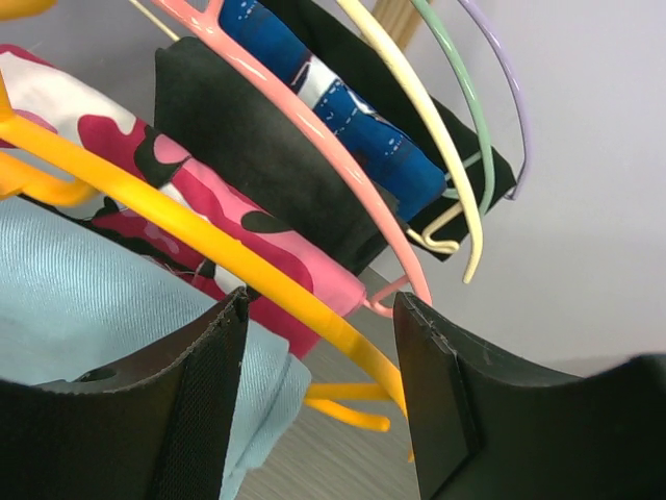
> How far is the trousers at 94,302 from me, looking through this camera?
0.165 meters
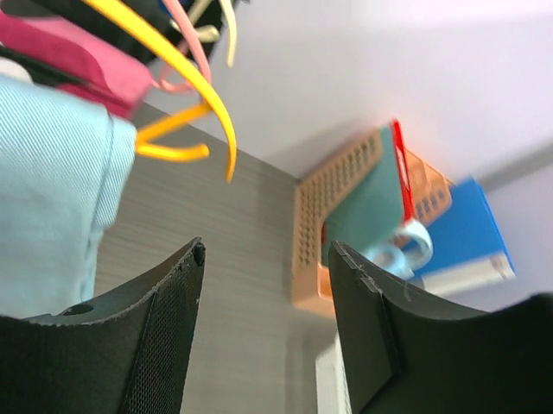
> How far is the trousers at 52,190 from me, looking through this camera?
0.159 meters
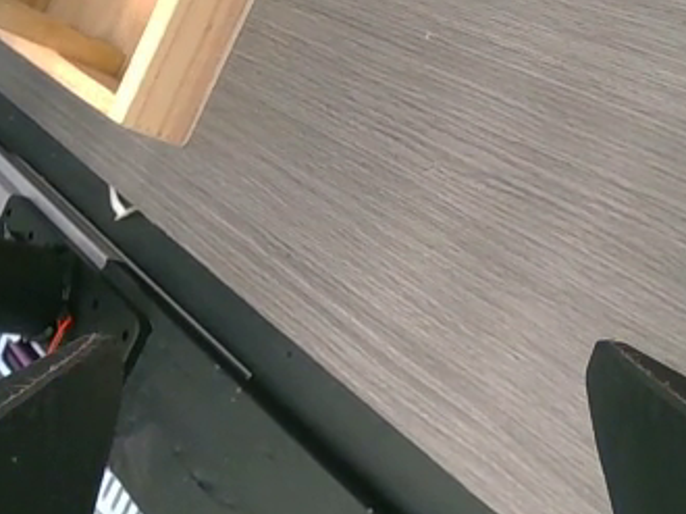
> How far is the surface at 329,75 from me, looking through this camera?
0.452 meters
